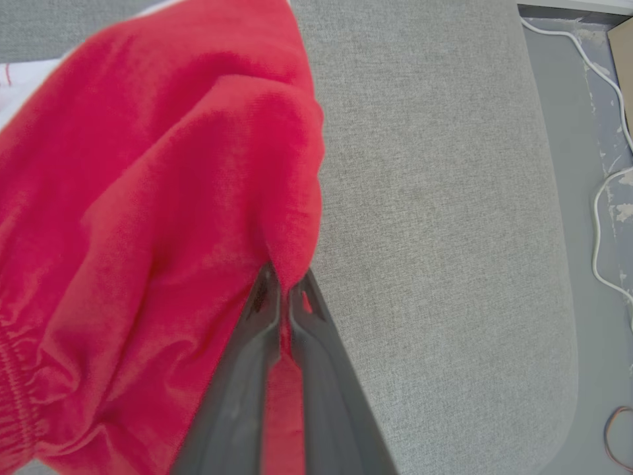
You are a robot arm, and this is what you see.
what's the real distance pixel 389,196 to pixel 606,340 Answer: 72.1cm
Depth to pixel 482,59, please. Answer: 22.7cm
Camera-to-pixel 606,340 range? Answer: 64.0cm
Taking 40cm as the threshold, is pixel 542,229 beyond it from the camera? Answer: Nope
Has pixel 498,190 got more than 10cm of space between it and the camera? Answer: Yep
